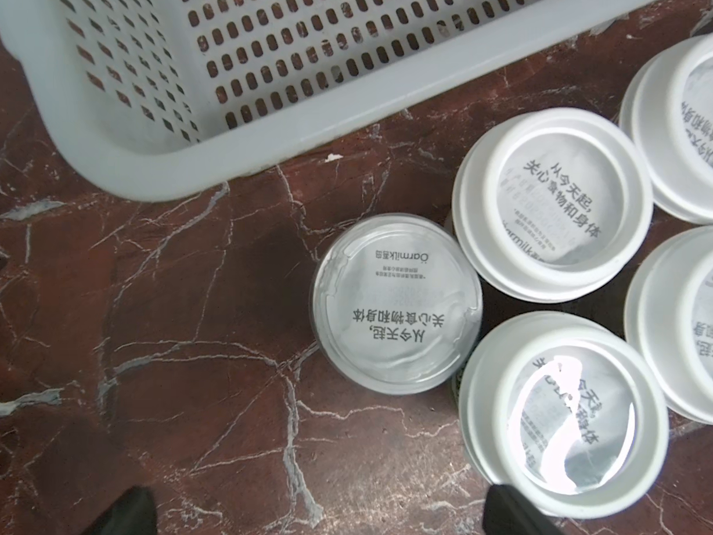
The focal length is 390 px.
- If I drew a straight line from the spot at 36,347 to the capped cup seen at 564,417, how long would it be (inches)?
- 10.6 inches
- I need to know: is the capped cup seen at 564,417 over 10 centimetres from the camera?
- yes
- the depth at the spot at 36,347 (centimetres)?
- 20.6 centimetres
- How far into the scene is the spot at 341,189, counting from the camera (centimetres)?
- 23.0 centimetres
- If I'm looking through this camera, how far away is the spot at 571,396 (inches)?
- 6.3 inches
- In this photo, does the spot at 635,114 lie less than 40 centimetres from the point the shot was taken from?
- yes
